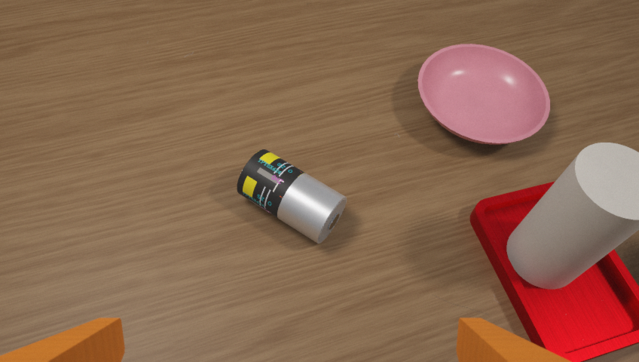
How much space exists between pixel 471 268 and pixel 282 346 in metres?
0.12

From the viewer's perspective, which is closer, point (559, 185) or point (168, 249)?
point (559, 185)

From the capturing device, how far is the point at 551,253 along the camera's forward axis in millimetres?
277

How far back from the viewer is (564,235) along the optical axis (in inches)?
10.32

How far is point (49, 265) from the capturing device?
0.30 meters

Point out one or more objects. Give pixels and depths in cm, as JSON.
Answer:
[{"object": "tray", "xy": [568, 310], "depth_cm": 30.0}, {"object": "cylinder", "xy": [579, 217], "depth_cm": 24.8}, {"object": "battery", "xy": [291, 195], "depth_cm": 29.8}, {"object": "bowl", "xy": [483, 93], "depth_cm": 39.0}]

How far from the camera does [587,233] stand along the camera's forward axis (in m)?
0.25

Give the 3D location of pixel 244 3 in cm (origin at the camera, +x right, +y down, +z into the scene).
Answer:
(-6.5, -15.3, 43.5)

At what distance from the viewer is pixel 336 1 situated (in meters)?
0.44

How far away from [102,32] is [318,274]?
26.7cm

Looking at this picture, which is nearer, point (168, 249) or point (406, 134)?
point (168, 249)

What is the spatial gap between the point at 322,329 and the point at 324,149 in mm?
127

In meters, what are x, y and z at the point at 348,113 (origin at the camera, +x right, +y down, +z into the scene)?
(0.022, -0.050, 0.376)

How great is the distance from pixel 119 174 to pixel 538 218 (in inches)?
10.26

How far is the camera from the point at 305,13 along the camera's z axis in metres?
0.43

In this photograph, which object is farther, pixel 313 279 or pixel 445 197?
pixel 445 197

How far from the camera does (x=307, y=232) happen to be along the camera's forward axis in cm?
29.9

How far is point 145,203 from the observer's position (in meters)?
0.32
